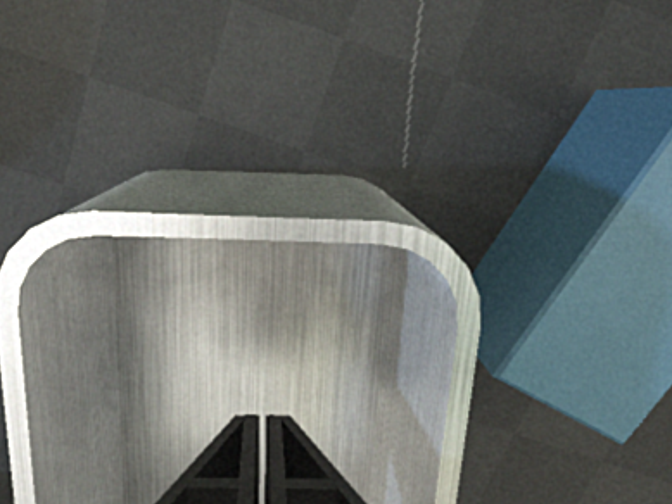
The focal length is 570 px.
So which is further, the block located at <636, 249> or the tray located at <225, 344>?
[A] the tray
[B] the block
[A]

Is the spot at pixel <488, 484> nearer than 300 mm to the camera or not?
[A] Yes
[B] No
[A]

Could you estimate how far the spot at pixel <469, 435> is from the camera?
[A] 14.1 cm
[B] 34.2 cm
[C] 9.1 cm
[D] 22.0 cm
[A]

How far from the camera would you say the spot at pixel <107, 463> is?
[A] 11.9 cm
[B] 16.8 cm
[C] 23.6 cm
[A]

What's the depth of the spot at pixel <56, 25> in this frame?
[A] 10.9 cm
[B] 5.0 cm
[A]

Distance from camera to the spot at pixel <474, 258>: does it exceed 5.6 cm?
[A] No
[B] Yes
[B]

